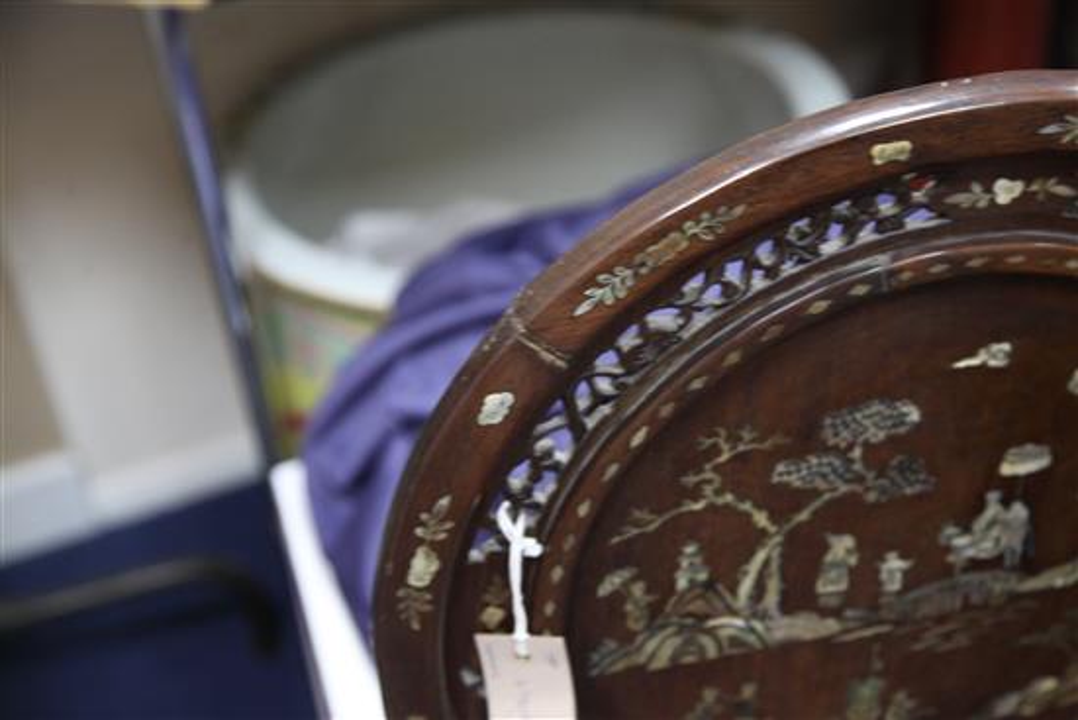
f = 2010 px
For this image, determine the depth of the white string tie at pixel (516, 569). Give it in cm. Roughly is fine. Approximately 78 cm.
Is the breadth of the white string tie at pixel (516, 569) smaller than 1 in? Yes.
